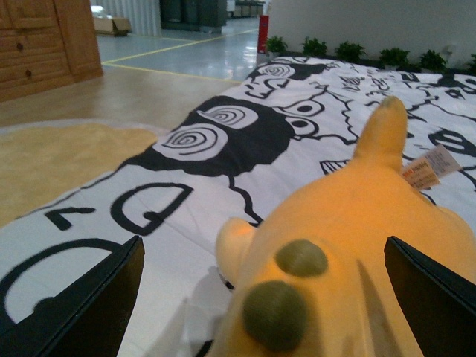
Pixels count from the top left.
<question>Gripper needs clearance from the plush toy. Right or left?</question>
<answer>left</answer>
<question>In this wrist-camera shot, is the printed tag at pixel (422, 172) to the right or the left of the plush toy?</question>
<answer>right</answer>
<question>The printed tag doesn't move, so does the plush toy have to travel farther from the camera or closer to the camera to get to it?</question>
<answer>farther</answer>
